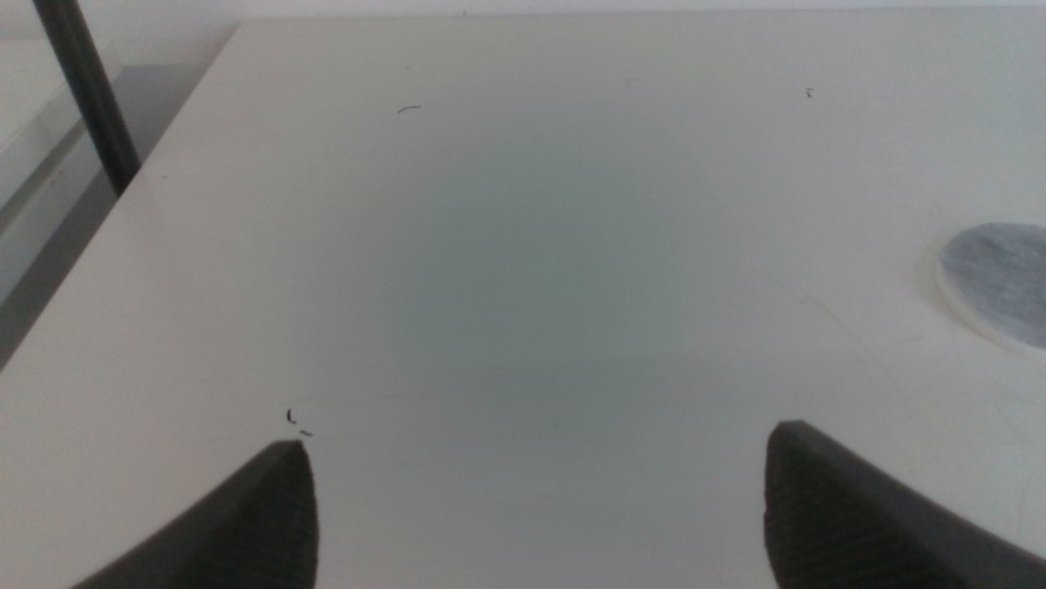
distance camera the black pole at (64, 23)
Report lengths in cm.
About 35 cm.

